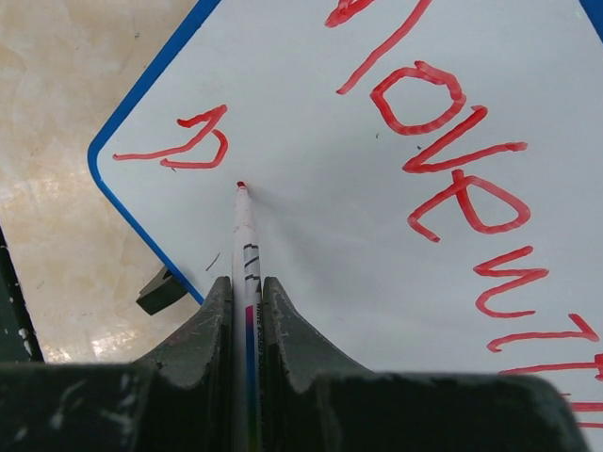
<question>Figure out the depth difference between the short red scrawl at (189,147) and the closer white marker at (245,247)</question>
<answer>3.6 centimetres</answer>
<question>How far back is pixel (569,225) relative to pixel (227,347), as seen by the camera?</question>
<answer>6.0 centimetres</answer>
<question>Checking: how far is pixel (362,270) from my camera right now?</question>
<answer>18.1 centimetres</answer>
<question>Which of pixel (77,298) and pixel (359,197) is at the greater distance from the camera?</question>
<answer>pixel (77,298)</answer>
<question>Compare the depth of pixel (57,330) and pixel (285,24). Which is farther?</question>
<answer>pixel (57,330)</answer>
